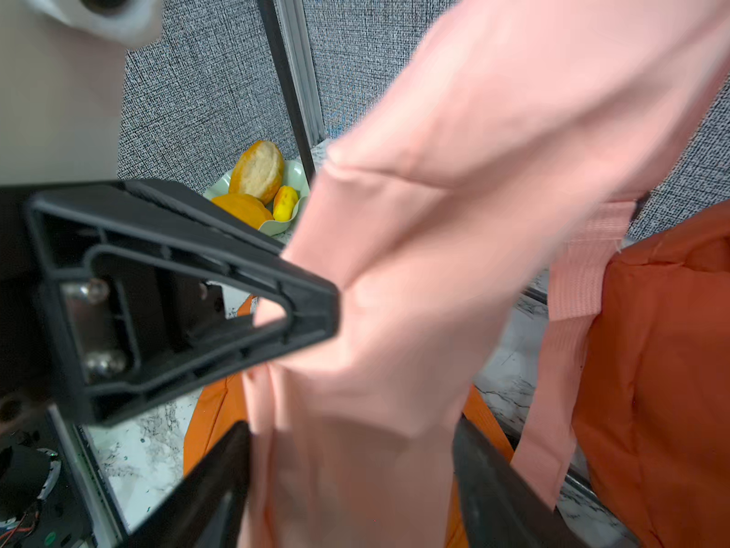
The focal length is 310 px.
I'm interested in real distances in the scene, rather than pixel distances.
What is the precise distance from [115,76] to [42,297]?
61mm

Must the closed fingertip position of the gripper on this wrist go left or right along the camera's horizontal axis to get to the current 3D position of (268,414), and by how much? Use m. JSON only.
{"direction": "left", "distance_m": 0.025}

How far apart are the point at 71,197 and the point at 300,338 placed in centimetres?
6.8

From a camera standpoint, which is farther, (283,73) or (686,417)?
(283,73)

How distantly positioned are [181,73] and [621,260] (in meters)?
0.732

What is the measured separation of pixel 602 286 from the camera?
251mm

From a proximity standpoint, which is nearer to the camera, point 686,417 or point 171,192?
point 171,192

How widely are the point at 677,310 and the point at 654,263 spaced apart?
0.032m

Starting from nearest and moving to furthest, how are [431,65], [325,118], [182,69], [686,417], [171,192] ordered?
1. [431,65]
2. [171,192]
3. [686,417]
4. [182,69]
5. [325,118]

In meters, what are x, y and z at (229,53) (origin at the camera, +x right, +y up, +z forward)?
(-0.285, 0.431, 0.620)

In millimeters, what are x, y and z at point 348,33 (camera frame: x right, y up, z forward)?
(-35, 475, 635)

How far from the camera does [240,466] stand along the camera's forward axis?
81mm

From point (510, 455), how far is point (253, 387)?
0.328 meters

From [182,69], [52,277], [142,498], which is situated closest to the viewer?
[52,277]

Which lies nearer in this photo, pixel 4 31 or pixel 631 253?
pixel 4 31

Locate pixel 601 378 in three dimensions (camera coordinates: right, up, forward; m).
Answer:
(0.192, -0.079, 0.258)

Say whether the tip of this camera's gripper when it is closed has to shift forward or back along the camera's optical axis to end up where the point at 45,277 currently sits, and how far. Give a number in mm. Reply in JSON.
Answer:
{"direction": "back", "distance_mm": 23}

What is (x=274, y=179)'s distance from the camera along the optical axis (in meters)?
0.608

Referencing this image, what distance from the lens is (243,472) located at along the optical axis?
8.4 centimetres

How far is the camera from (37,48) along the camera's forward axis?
69mm

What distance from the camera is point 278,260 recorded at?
0.266 feet

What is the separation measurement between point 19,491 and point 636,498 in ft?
1.920

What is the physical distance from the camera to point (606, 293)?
0.816ft

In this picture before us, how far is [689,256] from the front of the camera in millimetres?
204

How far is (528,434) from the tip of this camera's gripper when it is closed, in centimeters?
24.6

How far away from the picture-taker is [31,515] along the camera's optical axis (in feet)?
1.071

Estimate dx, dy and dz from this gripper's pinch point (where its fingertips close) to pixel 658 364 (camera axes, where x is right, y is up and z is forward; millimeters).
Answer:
(217, -13, 136)
